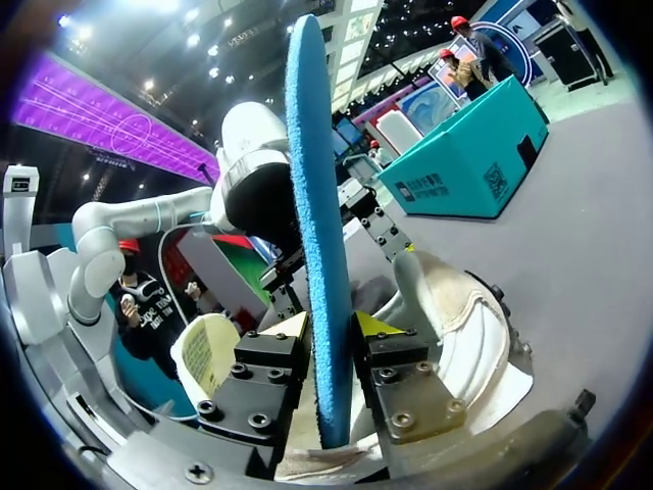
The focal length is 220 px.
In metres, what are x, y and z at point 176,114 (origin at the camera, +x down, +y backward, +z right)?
(-3.528, -4.407, -4.563)

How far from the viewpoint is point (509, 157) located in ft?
0.767

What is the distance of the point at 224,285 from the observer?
4.655 meters

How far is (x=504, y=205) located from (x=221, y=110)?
7.601 meters

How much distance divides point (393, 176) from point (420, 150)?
0.599 feet

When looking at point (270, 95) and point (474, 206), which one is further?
point (270, 95)

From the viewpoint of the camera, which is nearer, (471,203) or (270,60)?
(471,203)

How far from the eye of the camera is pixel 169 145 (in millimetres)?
5104

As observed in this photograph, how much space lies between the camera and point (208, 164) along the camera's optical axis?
687.2cm

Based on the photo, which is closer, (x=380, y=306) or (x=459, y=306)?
(x=459, y=306)

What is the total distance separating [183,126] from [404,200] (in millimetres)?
7300

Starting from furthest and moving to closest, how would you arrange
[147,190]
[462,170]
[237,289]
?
1. [147,190]
2. [237,289]
3. [462,170]

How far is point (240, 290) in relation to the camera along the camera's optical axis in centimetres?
461.0

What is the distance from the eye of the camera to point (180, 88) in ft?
12.450

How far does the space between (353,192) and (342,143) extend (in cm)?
848.7

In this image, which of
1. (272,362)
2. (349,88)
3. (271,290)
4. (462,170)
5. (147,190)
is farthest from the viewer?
(349,88)

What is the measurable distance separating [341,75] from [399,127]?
3076mm

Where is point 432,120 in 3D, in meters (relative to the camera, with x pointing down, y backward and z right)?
(-4.313, -6.755, 3.811)

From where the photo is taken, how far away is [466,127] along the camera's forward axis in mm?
226

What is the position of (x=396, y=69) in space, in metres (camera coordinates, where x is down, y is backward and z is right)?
(-6.857, -6.791, 2.701)

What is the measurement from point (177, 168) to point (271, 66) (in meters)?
4.820

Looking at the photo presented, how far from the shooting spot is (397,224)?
609 millimetres

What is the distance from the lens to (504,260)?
0.178m
